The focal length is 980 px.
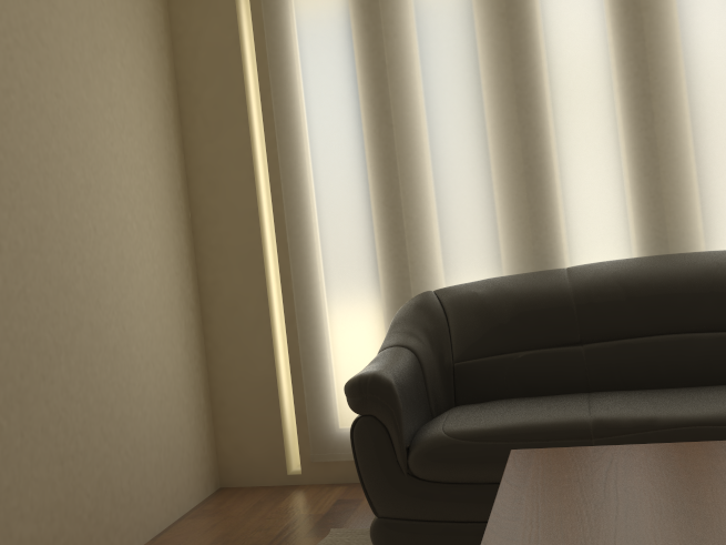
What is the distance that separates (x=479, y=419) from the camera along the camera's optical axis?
3.52 m

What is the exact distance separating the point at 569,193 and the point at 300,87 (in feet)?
4.28

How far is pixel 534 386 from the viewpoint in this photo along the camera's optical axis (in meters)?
3.94

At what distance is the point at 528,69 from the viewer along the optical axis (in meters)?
4.32

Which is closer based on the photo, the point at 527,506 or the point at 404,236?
the point at 527,506

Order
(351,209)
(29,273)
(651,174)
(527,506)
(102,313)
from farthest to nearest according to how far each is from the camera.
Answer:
(351,209) > (651,174) > (102,313) > (29,273) > (527,506)

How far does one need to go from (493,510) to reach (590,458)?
1.62ft

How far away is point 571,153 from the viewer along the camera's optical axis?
14.1ft

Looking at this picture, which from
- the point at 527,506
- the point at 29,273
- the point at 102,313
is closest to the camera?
the point at 527,506

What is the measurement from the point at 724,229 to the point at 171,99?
2524mm

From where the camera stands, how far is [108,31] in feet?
13.2

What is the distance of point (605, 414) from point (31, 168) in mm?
2131

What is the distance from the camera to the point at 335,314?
4.57 metres

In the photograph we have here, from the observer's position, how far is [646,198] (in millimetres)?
4247

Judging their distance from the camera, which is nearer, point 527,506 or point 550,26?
point 527,506

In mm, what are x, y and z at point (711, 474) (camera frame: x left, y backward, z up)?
(-817, -2414, -474)

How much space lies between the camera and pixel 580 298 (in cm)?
394

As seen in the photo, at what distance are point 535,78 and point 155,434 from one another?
224 centimetres

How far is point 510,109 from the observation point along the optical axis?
4344 millimetres

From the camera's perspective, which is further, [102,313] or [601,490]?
[102,313]

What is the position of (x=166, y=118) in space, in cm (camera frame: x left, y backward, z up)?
(92, -455, 72)

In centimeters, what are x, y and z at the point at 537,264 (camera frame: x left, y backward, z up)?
(-75, -436, 4)

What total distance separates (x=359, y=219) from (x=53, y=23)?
5.34 ft
